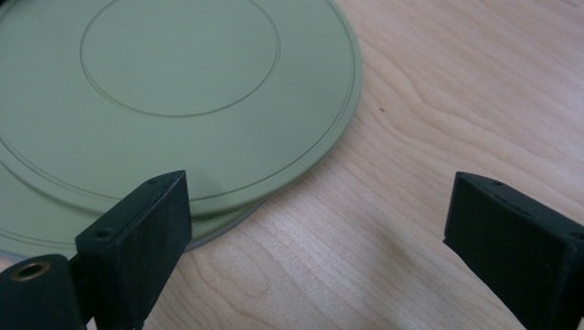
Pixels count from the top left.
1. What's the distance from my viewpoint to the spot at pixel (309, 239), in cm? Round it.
12 cm
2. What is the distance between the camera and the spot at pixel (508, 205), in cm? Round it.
7 cm
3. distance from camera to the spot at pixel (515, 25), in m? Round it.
0.19 m
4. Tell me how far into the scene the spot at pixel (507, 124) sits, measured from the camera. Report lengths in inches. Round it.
6 in
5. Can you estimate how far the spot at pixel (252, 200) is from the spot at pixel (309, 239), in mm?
27 mm
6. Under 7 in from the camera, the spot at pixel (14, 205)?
yes
